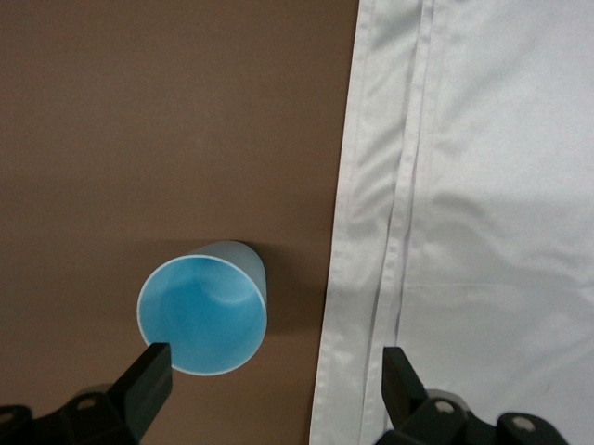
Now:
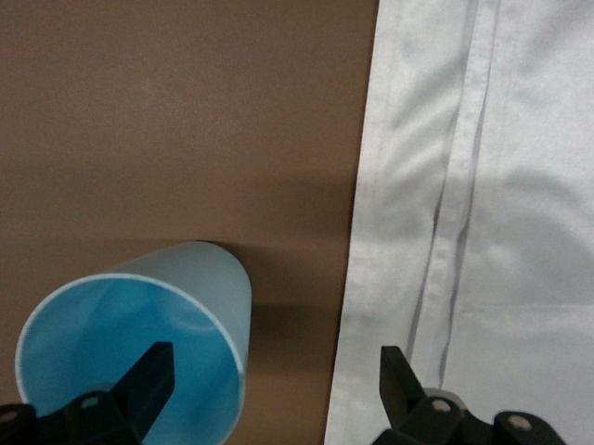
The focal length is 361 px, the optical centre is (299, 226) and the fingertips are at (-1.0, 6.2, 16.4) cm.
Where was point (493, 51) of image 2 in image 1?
[421, 118]
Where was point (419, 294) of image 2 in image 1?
[378, 276]
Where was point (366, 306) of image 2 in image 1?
[343, 285]
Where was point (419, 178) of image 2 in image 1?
[376, 198]
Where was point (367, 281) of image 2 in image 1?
[343, 267]
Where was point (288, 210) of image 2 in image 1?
[290, 219]
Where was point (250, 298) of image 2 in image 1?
[265, 278]
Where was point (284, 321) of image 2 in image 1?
[287, 296]
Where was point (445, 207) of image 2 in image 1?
[395, 217]
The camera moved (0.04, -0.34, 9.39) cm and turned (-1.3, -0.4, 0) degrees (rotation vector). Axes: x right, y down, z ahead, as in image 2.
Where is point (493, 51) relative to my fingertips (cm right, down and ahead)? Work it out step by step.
Same point in image 1: (421, 118)
Lens distortion: small
Corrected for the turn = (421, 118) rotated by (1.3, 0.4, 0) degrees = (425, 109)
Disparity in x = 425 - 493 = -68 px
Pixels from centre = 425 - 299 = 126 px
Depth = (focal length · move right - pixels from centre · move ahead) / disparity = (361 · 0.04 - 126 · 9.39) / (-68) = (14.44 - 1183.14) / (-68) = -1168.7 / (-68) = 17.2 cm
Right of the camera ≈ 9.3 cm
Down from the camera ≈ -8.5 cm
Offset = (right, down, depth) - fingertips = (9.3, -8.5, 17.2) - (-1.0, 6.2, 16.4) = (10.3, -14.7, 0.8) cm
Would the fingertips close on that exact spot? no
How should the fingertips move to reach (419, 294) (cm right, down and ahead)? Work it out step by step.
Same point in image 1: (378, 276)
Lens distortion: small
Corrected for the turn = (378, 276) rotated by (1.3, 0.4, 0) degrees = (380, 268)
Disparity in x = 380 - 419 = -39 px
Pixels from centre = 380 - 299 = 81 px
Depth = (focal length · move right - pixels from centre · move ahead) / disparity = (361 · 0.04 - 81 · 9.39) / (-39) = (14.44 - 760.59) / (-39) = -746.15 / (-39) = 19.1 cm
Right of the camera = (x - centre x) · depth / focal length = (419 - 299) · 19.1 / 361 = 6.3 cm
Down from the camera = (y - centre y) · depth / focal length = (294 - 226) · 19.1 / 361 = 3.6 cm
Offset = (right, down, depth) - fingertips = (6.3, 3.6, 19.1) - (-1.0, 6.2, 16.4) = (7.3, -2.6, 2.7) cm
Would the fingertips close on that exact spot? no
